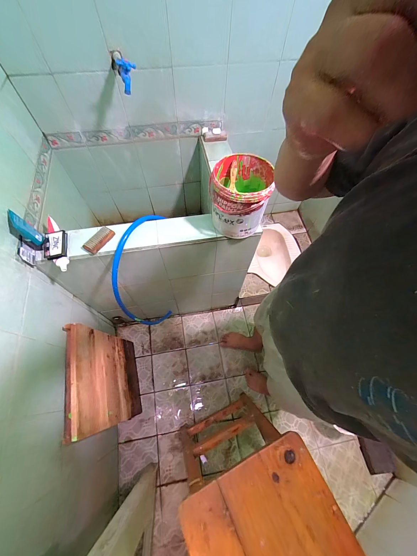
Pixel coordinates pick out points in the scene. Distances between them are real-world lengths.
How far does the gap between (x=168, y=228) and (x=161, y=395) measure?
964mm

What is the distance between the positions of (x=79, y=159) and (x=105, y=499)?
1.43 meters

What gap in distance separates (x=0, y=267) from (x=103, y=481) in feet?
2.86

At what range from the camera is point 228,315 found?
1.46 metres

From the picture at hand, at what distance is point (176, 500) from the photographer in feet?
3.58

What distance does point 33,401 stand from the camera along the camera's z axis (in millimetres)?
636

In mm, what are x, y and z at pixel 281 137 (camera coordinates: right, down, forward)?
(422, -805, 1274)

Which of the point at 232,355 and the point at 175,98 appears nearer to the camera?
the point at 175,98

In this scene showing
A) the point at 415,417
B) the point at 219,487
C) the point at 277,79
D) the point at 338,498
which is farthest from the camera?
the point at 338,498

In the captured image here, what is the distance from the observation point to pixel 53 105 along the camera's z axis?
2.958 ft

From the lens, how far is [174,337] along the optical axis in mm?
1390

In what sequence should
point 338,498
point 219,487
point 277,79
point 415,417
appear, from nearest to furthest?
point 415,417 → point 219,487 → point 277,79 → point 338,498

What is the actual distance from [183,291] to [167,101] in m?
0.89

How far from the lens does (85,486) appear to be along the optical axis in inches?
30.59

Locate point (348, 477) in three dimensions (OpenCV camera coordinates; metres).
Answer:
(0.763, 1.087, 1.208)

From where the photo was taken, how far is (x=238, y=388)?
129.5cm

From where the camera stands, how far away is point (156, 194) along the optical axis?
127.0cm

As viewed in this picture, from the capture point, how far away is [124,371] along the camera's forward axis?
111.1cm

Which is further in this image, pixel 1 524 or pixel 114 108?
pixel 114 108

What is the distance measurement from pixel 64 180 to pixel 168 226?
2.506 ft

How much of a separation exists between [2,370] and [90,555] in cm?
46.6

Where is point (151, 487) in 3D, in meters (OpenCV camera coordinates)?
(-0.277, 1.011, 1.068)

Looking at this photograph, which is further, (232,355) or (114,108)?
(232,355)
